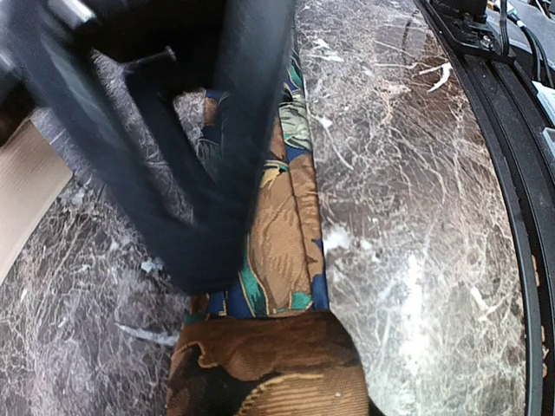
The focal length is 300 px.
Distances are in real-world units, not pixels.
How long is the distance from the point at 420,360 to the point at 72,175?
0.221 metres

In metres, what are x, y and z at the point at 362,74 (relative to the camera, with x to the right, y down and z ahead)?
(0.065, -0.096, 0.190)

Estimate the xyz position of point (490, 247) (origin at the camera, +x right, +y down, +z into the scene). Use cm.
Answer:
(10.4, 1.8, 11.3)

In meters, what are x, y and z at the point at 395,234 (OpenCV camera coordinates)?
(0.055, 0.011, 0.124)

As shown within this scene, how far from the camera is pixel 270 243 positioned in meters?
0.118

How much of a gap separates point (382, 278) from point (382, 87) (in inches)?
5.17

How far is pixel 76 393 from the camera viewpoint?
9.7 centimetres

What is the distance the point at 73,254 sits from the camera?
137mm

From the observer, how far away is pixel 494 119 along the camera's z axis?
15.6 cm

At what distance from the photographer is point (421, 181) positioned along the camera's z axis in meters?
0.136

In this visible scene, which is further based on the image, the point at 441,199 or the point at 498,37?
the point at 498,37

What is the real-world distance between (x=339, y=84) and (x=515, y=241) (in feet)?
0.474

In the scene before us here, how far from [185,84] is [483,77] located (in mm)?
227

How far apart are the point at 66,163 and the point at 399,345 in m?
0.229

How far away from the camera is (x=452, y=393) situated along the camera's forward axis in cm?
8.4

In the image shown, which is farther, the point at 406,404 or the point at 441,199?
the point at 441,199

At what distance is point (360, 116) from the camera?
16.6 cm

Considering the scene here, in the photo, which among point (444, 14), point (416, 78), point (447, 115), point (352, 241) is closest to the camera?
point (352, 241)

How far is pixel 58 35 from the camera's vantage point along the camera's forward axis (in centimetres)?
3.9

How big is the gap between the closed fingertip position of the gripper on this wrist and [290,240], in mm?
49

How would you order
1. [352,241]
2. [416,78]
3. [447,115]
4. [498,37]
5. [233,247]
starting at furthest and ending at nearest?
[498,37] > [416,78] > [447,115] > [352,241] > [233,247]

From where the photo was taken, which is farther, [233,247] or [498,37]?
[498,37]

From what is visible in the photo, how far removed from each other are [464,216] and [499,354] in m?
0.067

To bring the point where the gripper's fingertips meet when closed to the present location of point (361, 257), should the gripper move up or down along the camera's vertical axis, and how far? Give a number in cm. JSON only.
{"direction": "up", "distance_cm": 3.4}

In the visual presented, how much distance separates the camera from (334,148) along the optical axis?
0.154 metres

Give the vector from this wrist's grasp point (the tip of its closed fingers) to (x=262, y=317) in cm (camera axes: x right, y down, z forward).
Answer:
(-0.5, -1.4, 1.1)

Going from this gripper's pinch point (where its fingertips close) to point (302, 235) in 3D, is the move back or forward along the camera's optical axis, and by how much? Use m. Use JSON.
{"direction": "forward", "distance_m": 0.028}
